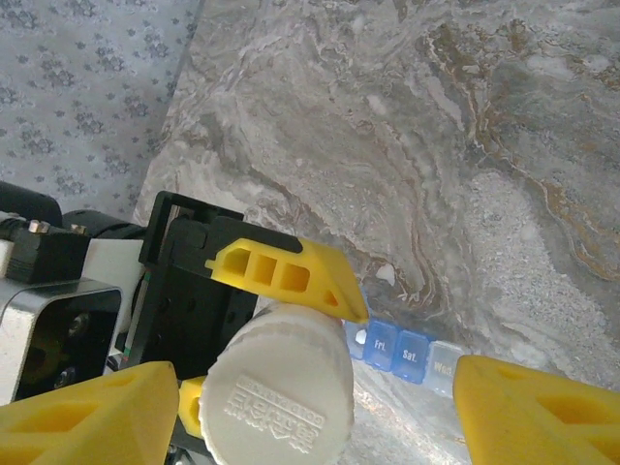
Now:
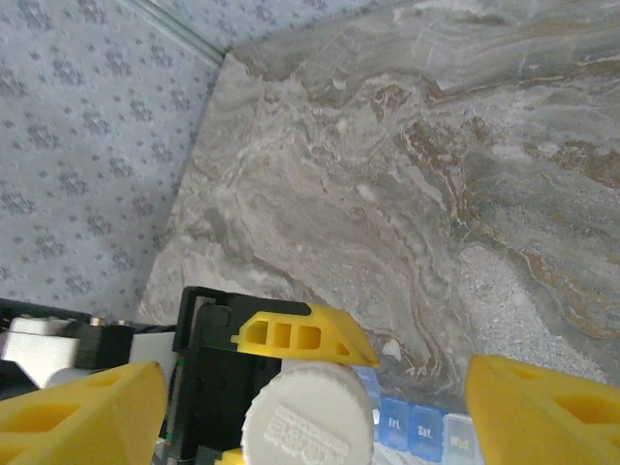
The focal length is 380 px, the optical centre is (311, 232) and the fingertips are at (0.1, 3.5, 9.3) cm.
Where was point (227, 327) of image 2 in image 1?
[202, 249]
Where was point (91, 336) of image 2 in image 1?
[28, 244]
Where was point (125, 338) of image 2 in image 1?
[78, 249]
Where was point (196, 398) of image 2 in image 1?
[160, 319]
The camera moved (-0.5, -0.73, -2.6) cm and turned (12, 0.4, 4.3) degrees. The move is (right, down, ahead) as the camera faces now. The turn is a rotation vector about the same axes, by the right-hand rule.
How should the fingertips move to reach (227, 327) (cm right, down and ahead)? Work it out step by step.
Same point in image 1: (202, 249)
Lens distortion: small
With the camera's turn undone = (202, 249) rotated by (-12, -0.4, -4.3) degrees = (200, 339)
Parallax in x = 200 − 227 = -27 px
Pixels from centre = 200 − 311 = -111 px
Depth = (focal length × move right − pixels from centre × move ahead) / parallax = (380 × (-0.5) − (-111) × (-2.6)) / (-27) = (-190 − 288.6) / (-27) = -478.6 / (-27) = 17.7 cm
Right of the camera = (x − centre x) × depth / focal length = (227 − 311) × 17.7 / 380 = -3.9 cm
Down from the camera = (y − centre y) × depth / focal length = (327 − 232) × 17.7 / 380 = 4.4 cm
Offset = (right, down, depth) − fingertips = (-3.9, 4.4, 17.7) − (0.1, 3.5, 9.3) = (-4.0, 0.9, 8.4) cm
Between the fingers? no
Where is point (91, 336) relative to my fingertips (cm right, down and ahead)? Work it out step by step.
Same point in image 1: (28, 244)
Lens distortion: small
With the camera's turn undone = (28, 244) rotated by (-12, -0.4, -4.3) degrees = (19, 348)
Parallax in x = 19 − 91 = -72 px
Pixels from centre = 19 − 311 = -292 px
Depth = (focal length × move right − pixels from centre × move ahead) / parallax = (380 × (-0.5) − (-292) × (-2.6)) / (-72) = (-190 − 759.2) / (-72) = -949.2 / (-72) = 13.2 cm
Right of the camera = (x − centre x) × depth / focal length = (91 − 311) × 13.2 / 380 = -7.6 cm
Down from the camera = (y − centre y) × depth / focal length = (336 − 232) × 13.2 / 380 = 3.6 cm
Offset = (right, down, depth) − fingertips = (-7.6, 3.6, 13.2) − (0.1, 3.5, 9.3) = (-7.7, 0.1, 3.9) cm
Between the fingers? no
